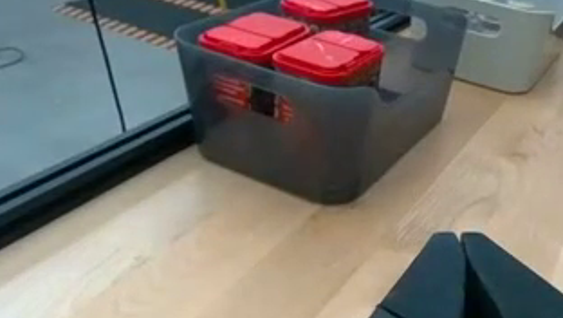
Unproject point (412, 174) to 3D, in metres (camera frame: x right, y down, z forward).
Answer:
(0.088, 0.010, 0.385)

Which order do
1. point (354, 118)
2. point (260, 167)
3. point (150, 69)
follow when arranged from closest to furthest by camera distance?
point (354, 118), point (260, 167), point (150, 69)

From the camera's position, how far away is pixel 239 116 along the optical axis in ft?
1.205

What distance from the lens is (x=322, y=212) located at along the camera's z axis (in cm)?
34.8

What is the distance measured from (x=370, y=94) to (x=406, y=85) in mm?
87

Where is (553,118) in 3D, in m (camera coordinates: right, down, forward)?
(0.231, -0.035, 0.466)

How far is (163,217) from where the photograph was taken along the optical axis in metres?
0.343

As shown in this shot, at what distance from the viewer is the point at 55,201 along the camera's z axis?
0.352 m

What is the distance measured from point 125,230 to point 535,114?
1.094ft

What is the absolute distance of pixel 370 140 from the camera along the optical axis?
1.167ft

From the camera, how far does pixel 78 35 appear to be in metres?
2.994

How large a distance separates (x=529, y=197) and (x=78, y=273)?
265 millimetres

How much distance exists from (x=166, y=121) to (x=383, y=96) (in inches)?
5.84

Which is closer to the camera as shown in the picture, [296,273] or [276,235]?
[296,273]

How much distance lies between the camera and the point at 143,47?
9.298ft

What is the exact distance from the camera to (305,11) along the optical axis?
42.5 centimetres

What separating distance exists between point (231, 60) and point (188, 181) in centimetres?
8.0

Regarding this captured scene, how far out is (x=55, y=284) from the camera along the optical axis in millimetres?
298

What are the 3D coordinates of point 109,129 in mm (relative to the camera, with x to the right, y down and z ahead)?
(-576, -102, 2175)

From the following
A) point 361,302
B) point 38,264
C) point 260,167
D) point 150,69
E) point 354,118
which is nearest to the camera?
point 361,302

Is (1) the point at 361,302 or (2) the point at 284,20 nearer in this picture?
(1) the point at 361,302

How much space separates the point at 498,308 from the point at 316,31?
1.131 ft
